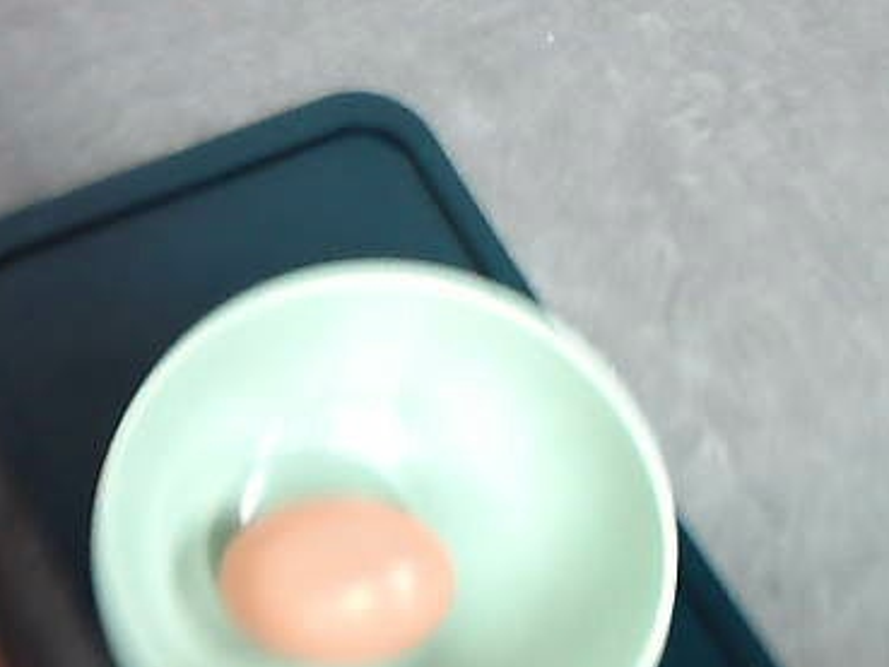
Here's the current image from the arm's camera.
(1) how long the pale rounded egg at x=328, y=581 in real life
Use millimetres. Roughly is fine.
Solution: 65 mm
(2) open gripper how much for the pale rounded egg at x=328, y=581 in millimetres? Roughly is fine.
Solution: 47 mm
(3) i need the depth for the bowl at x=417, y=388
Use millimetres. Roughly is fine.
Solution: 308 mm
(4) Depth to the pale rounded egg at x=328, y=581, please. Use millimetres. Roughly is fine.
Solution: 289 mm
